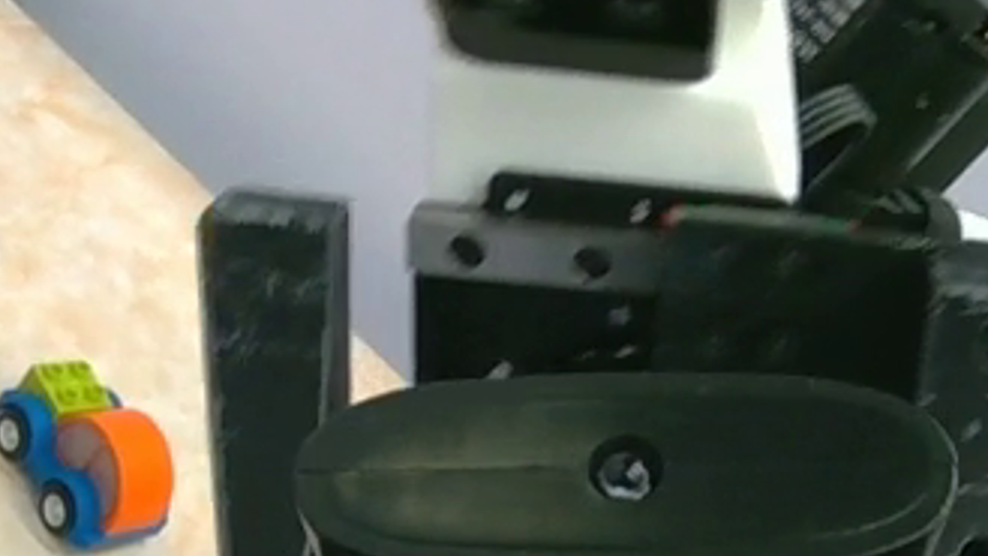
how wide would u say the small toy car at (88,449) is
(1) 66 mm
(2) 32 mm
1
Estimate how far from the lens the small toy car at (88,449) is.
(1) 135 mm
(2) 292 mm
(3) 632 mm
3
